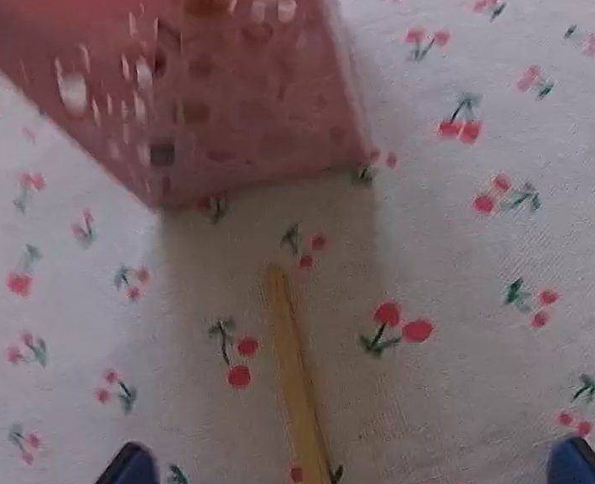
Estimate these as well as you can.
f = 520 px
Give the 3D distance separating point (371, 466) and point (118, 439).
Options: 0.066 m | 0.310 m | 0.143 m
0.066 m
Give the 3D distance separating point (32, 474) and point (168, 348).
Options: 0.015 m | 0.057 m | 0.037 m | 0.024 m
0.057 m
Give the 3D distance separating point (411, 35) and point (412, 24). Report lengths in m.
0.006 m.
Is point (371, 466) less than 0.3 m from the camera?
Options: Yes | No
Yes
I want to know how far point (412, 24) is from the camera.
Options: 0.162 m | 0.095 m | 0.056 m
0.162 m
I'd like to know which is nearer the camera: point (32, 474) or point (411, 35).
Options: point (32, 474) | point (411, 35)
point (32, 474)
How far back from the lens is point (168, 348)?
Options: 0.293 m | 0.196 m | 0.437 m | 0.131 m
0.131 m
